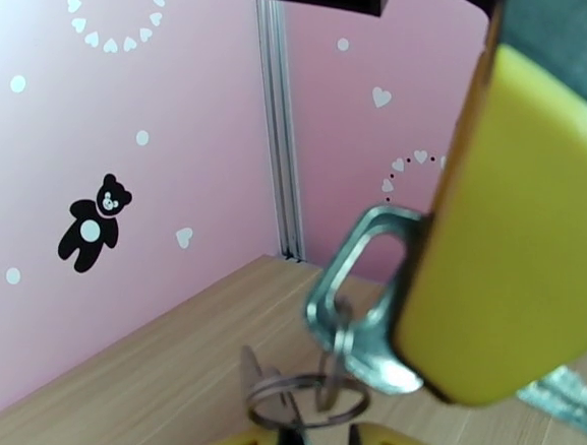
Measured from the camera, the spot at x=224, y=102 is 29.7 in away.
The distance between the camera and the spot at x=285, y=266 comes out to 32.2 in.
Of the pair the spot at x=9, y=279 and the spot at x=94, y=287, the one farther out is the spot at x=94, y=287.
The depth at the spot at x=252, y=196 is 33.2 in.
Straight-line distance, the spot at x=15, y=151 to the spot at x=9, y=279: 6.8 in.
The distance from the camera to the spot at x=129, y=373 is 21.3 in.
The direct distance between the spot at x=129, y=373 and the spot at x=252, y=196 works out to 16.8 in.
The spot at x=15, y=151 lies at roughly 18.5 in from the camera.
